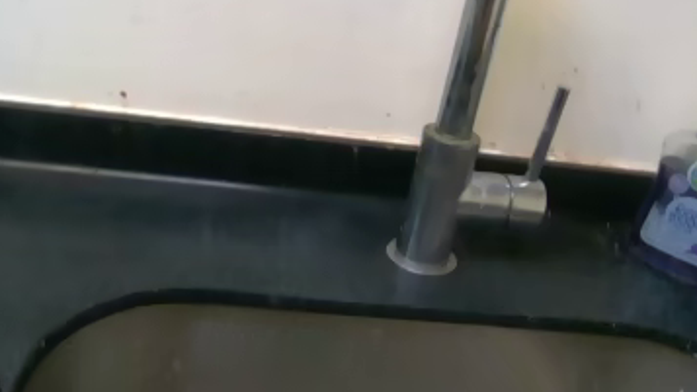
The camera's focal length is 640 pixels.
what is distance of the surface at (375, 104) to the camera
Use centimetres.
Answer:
Approximately 50.2 cm.
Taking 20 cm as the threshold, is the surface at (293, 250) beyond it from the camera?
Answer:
Yes
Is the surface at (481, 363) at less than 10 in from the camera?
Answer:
No
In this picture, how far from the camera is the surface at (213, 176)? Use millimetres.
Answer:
Depth: 495 mm.
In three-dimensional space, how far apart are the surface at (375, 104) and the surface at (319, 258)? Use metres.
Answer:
Around 0.141 m, point to point.
